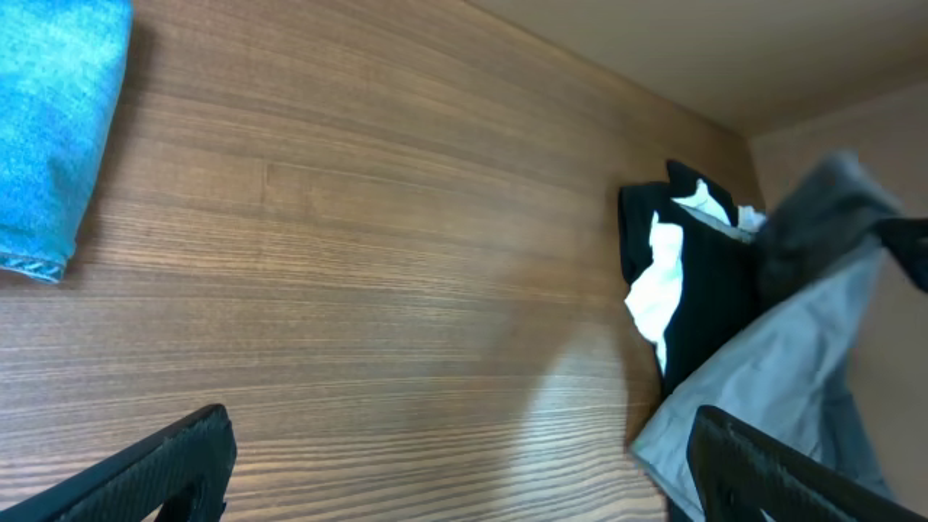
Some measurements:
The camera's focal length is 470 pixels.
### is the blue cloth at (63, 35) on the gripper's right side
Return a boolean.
false

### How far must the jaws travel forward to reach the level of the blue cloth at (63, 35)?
I'd say 262 mm.

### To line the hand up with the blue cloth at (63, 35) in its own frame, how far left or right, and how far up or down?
Move the gripper 259 mm to the left and 71 mm up.

